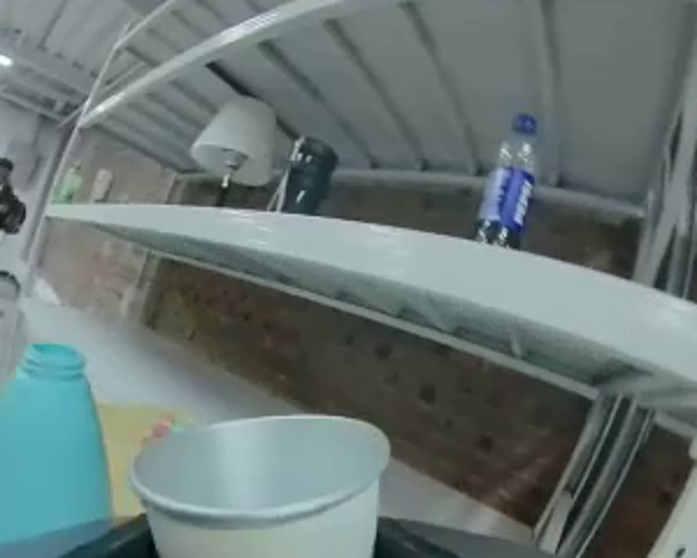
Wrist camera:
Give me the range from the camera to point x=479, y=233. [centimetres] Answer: About 41.8 cm.
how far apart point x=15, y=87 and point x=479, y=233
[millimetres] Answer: Straight line: 5820 mm.
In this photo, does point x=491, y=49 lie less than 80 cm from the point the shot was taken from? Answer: yes
